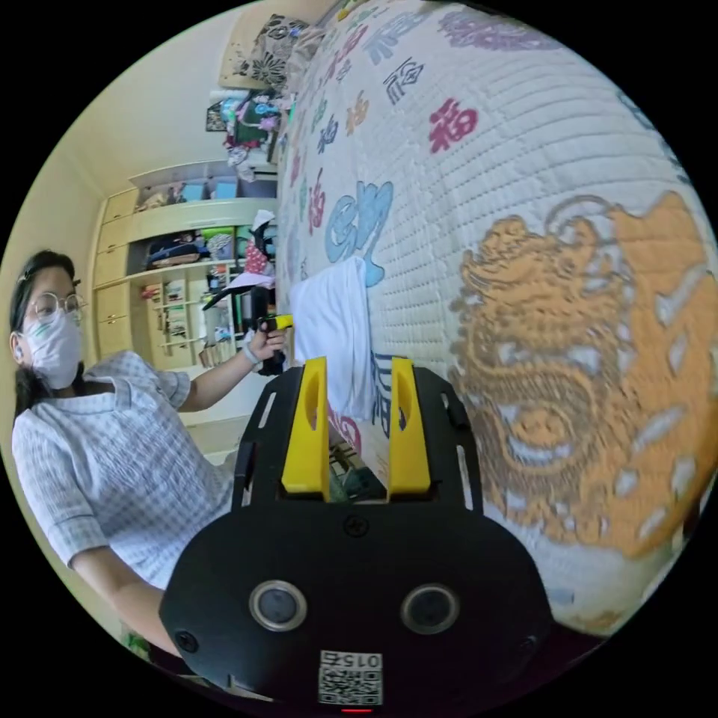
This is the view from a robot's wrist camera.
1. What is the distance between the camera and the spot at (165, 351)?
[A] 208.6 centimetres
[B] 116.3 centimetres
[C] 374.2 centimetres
[A] 208.6 centimetres
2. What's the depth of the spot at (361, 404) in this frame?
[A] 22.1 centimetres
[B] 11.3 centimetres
[A] 22.1 centimetres
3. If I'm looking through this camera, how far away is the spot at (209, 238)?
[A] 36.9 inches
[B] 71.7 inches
[B] 71.7 inches
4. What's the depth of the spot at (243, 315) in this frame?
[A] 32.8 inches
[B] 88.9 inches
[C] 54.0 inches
[B] 88.9 inches
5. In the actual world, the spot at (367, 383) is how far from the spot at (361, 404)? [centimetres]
2.7 centimetres
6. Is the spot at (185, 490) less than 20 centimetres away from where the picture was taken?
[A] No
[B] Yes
[A] No
